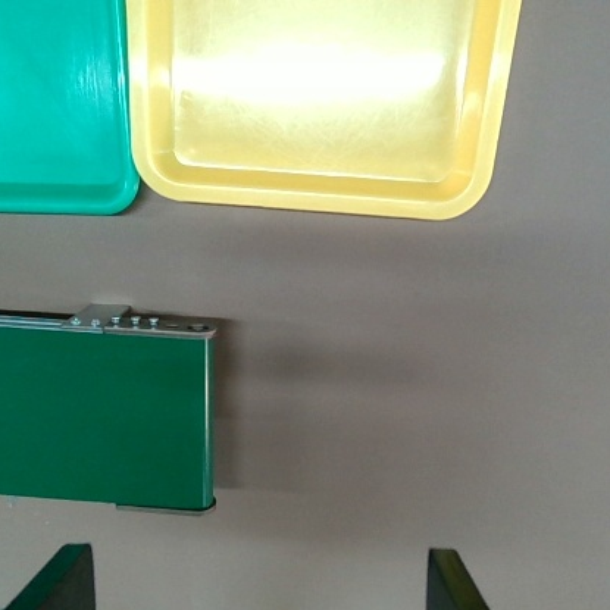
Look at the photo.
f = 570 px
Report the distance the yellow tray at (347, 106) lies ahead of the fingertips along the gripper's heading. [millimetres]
Roughly 287 millimetres ahead of the tips.
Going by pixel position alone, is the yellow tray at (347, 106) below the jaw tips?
No.
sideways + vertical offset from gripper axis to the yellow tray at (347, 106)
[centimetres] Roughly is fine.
You'd move 5 centimetres right and 21 centimetres up.
